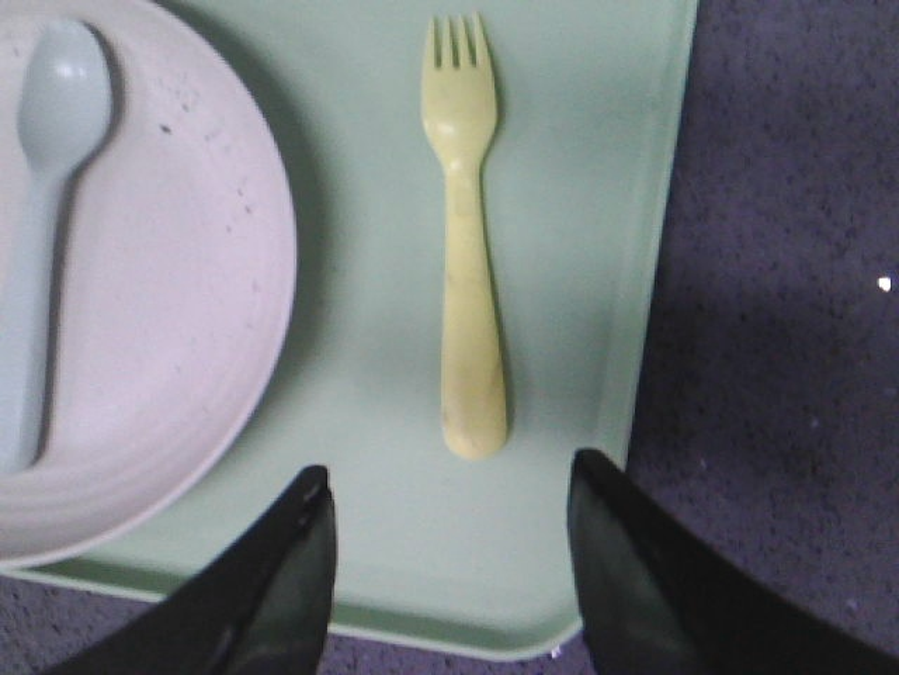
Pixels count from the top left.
**Question:** How far do I need to slide sideways to line up with the plate seen at (179, 263)? No need to be exact. Answer in a sentence.
**Answer:** Taken left-right from the claw, the plate seen at (179, 263) is located 10cm to the left.

**Question:** How far is the fork seen at (457, 71) in front of your fingers, counting only the gripper's forward direction? No need to be exact. Answer in a sentence.
**Answer:** The remaining forward travel before the fingers are even with the fork seen at (457, 71) is 16cm.

**Question:** Question for the scene: gripper goes 7cm ahead in its facing direction — is the plate seen at (179, 263) still beyond it? Answer yes or no.
**Answer:** Yes.

